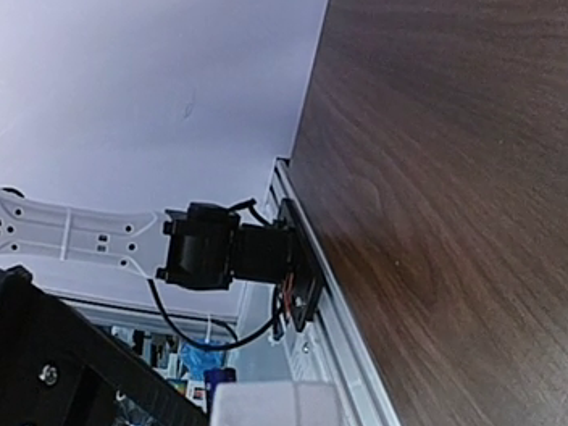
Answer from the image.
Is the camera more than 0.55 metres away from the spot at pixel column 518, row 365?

No

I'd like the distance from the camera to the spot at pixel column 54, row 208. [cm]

49.5 centimetres

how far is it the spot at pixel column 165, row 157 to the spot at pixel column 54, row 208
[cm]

28.4 centimetres

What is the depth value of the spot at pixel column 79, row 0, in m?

0.653 metres

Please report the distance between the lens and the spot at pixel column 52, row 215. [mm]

494 millimetres

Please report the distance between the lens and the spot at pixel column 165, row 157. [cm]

76.4 centimetres

